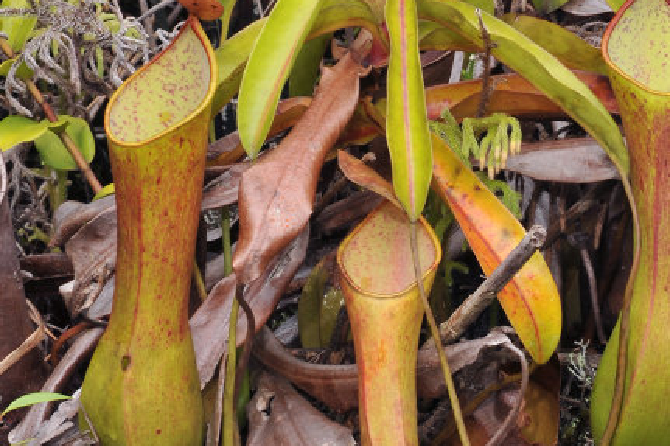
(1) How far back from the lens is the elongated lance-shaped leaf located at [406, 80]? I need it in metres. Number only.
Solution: 0.593
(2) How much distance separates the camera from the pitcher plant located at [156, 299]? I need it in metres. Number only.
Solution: 0.597
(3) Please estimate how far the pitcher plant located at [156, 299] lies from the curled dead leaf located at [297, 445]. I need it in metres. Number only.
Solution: 0.078
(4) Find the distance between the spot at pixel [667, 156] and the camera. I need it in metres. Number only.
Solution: 0.607
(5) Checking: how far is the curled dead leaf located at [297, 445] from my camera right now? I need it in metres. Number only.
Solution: 0.626
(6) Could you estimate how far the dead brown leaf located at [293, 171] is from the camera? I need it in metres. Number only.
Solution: 0.606
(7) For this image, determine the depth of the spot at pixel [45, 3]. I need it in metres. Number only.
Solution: 0.672
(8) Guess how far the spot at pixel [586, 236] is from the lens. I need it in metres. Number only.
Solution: 0.677
